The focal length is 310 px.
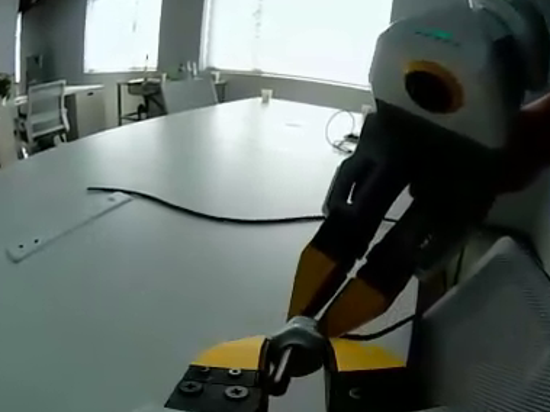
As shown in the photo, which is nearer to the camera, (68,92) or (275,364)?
(275,364)

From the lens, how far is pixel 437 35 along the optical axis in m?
0.096

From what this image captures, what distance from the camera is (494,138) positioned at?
0.351 ft

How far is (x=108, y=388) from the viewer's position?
241mm

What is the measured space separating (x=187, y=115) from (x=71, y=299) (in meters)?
1.254

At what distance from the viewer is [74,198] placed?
59.7 cm

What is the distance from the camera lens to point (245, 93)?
107.61 inches

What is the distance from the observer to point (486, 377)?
0.204 metres

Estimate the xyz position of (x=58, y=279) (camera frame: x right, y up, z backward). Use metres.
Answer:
(-0.327, -0.110, -0.369)

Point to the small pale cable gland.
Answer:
(293,351)

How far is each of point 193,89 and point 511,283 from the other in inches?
70.07

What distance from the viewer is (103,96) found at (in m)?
3.186

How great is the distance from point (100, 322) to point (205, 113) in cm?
132.2

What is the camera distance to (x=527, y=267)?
0.733 feet

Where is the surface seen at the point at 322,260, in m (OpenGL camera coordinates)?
(0.025, -0.028, -0.157)

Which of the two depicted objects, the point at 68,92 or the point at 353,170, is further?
the point at 68,92

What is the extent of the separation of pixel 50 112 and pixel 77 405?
3.378 metres

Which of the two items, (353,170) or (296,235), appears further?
(296,235)
